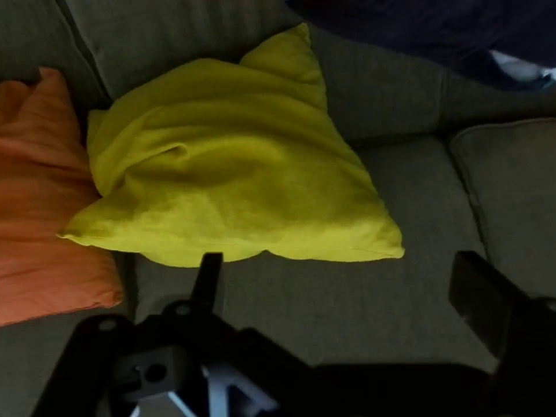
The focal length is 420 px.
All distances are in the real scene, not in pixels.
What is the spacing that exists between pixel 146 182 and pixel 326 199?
225 millimetres

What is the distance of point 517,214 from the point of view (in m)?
0.651

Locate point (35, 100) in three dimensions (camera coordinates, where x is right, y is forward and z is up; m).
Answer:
(-0.366, 0.627, 0.163)

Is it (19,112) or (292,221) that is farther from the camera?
(19,112)

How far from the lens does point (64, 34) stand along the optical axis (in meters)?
0.610

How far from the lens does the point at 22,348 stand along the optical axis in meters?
0.657

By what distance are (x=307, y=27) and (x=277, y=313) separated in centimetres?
43.2

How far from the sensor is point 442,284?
61.7 cm

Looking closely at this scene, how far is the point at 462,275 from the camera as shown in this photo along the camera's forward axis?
0.507 feet

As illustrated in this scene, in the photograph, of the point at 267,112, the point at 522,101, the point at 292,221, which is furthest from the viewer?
the point at 522,101

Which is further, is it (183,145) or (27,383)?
(27,383)

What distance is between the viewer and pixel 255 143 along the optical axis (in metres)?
0.527

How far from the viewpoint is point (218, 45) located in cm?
64.4

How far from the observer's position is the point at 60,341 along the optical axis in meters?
0.656

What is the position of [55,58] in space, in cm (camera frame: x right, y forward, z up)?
(-33.7, 63.2, 22.7)

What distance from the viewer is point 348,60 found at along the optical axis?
676 mm

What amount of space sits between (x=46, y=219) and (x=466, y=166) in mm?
650

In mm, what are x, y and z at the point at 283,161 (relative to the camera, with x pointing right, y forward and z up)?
(6, 527, 58)

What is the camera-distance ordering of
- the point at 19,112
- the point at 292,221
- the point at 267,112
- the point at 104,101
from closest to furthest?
the point at 292,221
the point at 267,112
the point at 19,112
the point at 104,101

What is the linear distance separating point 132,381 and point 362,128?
702 mm

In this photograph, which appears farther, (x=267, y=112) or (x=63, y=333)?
(x=63, y=333)

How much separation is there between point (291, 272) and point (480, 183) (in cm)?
33.1

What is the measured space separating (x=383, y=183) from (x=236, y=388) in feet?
2.081
